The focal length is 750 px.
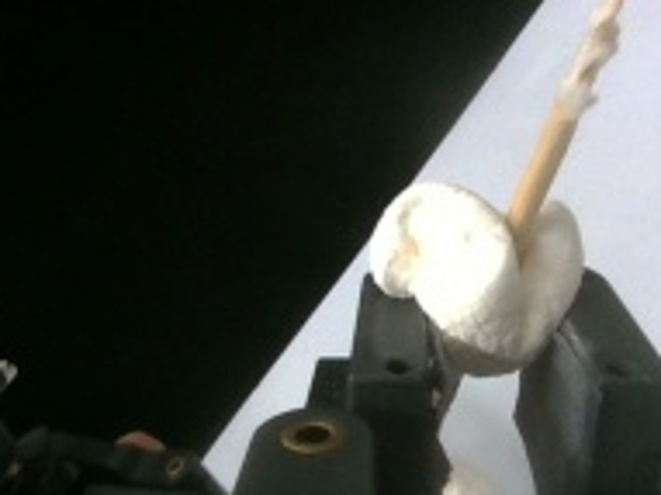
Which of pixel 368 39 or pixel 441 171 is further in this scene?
pixel 368 39

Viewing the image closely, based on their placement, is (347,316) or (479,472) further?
(347,316)

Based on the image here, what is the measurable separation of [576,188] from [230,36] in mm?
684

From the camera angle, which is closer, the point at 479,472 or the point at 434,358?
the point at 434,358

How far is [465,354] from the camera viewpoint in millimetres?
91

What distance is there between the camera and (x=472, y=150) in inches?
17.24

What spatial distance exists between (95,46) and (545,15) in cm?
63.7

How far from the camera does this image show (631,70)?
0.355 metres

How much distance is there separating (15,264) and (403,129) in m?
0.531

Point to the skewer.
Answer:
(555, 126)

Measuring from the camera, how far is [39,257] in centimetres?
100.8

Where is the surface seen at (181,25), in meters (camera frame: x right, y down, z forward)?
(-0.175, -0.265, 0.934)

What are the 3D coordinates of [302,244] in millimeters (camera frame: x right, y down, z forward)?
(-34, -4, 1024)

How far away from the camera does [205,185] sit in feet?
3.254

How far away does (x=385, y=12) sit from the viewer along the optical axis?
938 millimetres

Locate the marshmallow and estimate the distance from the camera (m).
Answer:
(458, 271), 0.092 m

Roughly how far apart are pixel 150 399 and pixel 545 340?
3.429ft

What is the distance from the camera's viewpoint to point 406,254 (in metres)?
0.099

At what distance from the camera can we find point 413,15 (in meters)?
0.940
